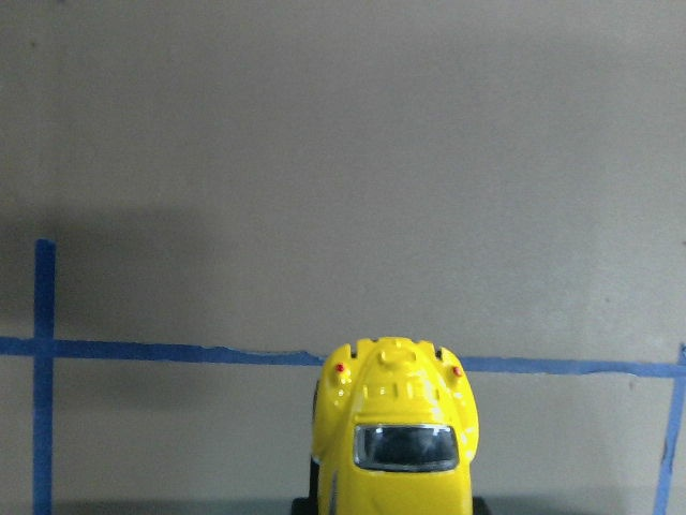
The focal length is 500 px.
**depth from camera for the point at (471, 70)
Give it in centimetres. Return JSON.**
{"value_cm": 28.5}

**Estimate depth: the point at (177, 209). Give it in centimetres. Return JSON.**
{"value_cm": 26.8}

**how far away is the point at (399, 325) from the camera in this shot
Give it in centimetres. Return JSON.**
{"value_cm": 29.5}

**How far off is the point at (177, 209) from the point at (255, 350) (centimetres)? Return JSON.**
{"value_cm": 8.9}

